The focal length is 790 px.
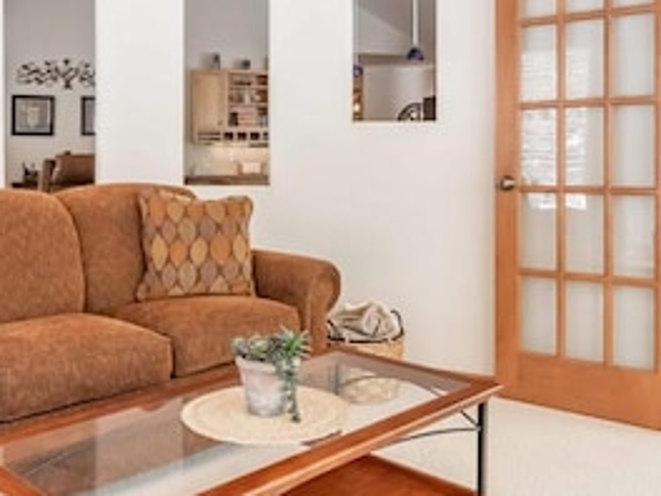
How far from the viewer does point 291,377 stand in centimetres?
184

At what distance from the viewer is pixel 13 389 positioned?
2.17m

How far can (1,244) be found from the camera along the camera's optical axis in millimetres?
2783

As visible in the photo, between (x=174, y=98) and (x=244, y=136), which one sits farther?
(x=244, y=136)

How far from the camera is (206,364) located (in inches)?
107

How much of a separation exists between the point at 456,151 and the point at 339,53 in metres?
0.76

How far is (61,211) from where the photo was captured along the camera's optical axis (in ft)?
9.85

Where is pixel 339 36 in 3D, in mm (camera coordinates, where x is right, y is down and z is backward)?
(40, -1045, -3837)

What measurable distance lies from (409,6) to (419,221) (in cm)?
326

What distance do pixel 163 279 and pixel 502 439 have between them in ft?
4.71

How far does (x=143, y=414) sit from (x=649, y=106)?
231 cm

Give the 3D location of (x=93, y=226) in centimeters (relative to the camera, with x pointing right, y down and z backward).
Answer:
(-94, -9, -310)

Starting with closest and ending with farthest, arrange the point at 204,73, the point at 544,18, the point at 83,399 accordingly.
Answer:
the point at 83,399 < the point at 544,18 < the point at 204,73

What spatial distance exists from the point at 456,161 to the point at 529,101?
45 centimetres

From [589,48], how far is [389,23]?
11.8ft

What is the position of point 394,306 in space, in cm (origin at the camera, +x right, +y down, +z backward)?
(31, 29, -392)

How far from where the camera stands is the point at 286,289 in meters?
3.19

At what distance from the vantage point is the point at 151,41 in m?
3.71

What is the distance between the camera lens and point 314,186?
13.0 ft

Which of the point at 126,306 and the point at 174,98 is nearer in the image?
the point at 126,306

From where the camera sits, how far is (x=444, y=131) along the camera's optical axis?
3.71m

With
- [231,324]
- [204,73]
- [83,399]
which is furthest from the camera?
[204,73]
